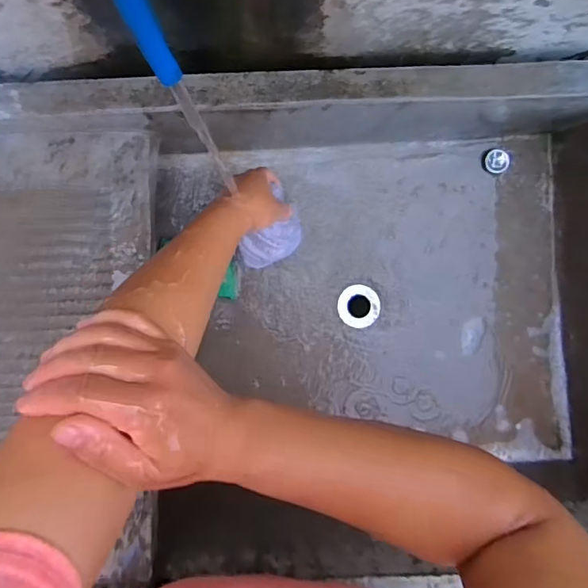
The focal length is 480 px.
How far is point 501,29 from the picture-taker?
42.7 centimetres

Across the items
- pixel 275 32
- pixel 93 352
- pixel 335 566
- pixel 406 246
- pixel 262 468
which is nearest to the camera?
pixel 93 352

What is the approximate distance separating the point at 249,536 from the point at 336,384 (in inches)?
8.46

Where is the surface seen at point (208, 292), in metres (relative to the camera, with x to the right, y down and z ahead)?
(-0.075, -0.006, 0.412)

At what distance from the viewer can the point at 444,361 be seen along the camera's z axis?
71.2 cm

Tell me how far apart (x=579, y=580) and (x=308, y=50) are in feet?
1.460

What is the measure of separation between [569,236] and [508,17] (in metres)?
0.354

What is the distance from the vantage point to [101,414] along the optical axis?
27.8 cm

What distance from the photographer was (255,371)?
0.686m

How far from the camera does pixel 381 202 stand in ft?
2.211

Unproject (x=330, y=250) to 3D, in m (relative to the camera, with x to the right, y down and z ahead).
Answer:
(0.048, -0.070, 0.681)

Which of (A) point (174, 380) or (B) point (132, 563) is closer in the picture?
(A) point (174, 380)

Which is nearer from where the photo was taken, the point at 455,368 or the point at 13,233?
the point at 13,233

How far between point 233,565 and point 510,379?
43.6cm

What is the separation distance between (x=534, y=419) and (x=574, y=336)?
131 mm

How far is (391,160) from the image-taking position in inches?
26.42

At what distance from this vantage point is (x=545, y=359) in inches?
28.21

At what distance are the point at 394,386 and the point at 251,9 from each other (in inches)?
20.84

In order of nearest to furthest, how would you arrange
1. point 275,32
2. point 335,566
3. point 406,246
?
point 275,32 < point 335,566 < point 406,246

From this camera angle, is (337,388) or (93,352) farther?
(337,388)

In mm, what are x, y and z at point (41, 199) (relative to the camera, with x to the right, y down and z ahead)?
(-275, -107, 497)

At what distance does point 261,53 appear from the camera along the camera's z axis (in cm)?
44.7

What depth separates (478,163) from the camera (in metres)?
0.679
